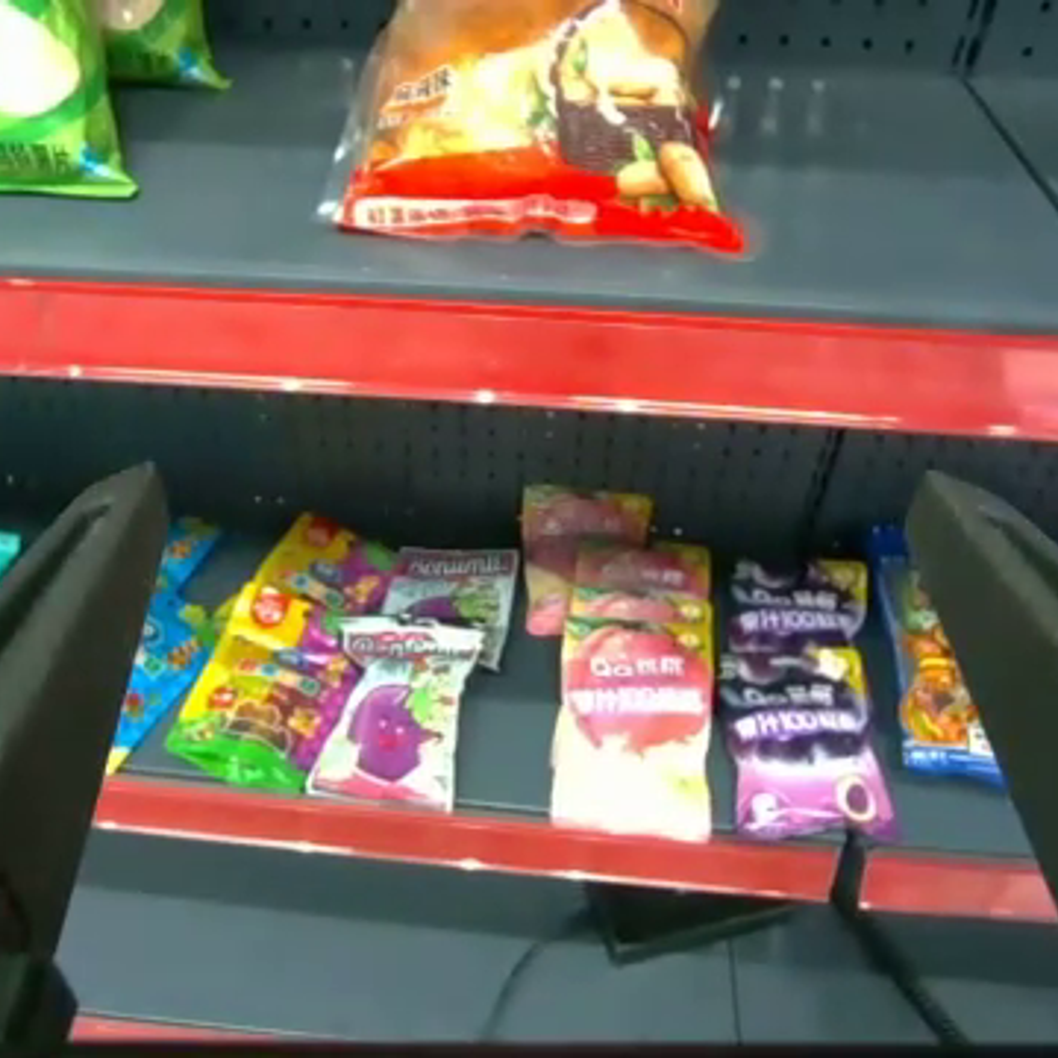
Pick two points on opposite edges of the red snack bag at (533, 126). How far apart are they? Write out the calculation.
Physical size ≈ 15.7 cm
Edge pixels: (351, 126), (706, 126)
Size in the image = 706 − 351 = 355 px
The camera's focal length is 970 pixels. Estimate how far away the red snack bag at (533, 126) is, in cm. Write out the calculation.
Depth = focal length × physical size ÷ size in the image = 970 × 15.7 ÷ 355 = 42.9 cm
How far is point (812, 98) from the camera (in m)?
0.555
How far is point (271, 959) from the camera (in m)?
0.975
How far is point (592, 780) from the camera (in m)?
0.686
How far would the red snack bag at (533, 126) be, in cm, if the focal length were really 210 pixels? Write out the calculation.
Depth = focal length × physical size ÷ size in the image = 210 × 15.7 ÷ 355 = 9.3 cm
